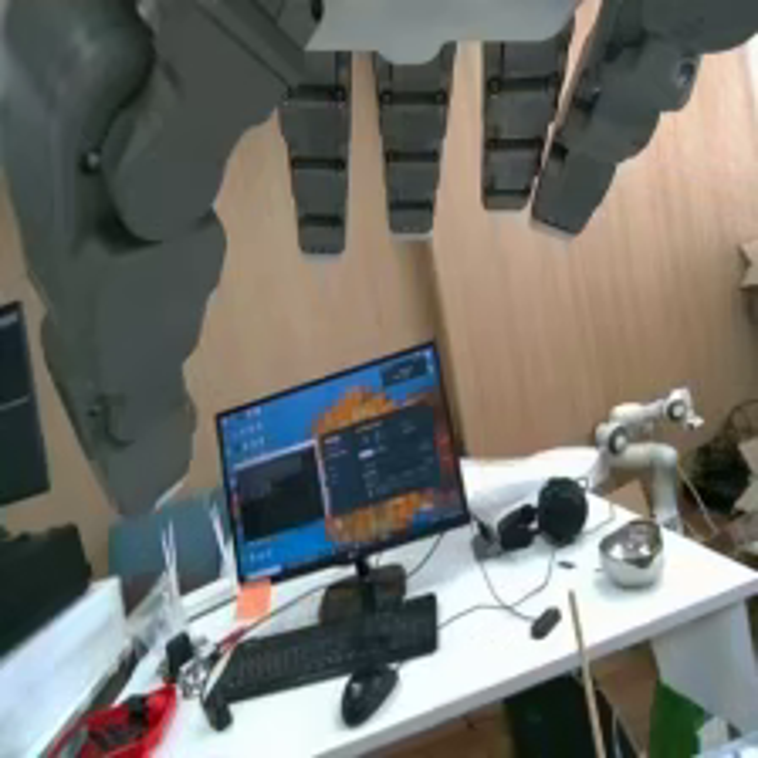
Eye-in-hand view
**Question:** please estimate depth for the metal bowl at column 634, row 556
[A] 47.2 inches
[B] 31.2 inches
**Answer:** [B] 31.2 inches

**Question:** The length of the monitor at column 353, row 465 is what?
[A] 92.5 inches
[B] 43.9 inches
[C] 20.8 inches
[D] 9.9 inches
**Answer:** [C] 20.8 inches

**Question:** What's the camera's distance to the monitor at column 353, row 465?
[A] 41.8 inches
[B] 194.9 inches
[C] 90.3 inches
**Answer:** [A] 41.8 inches

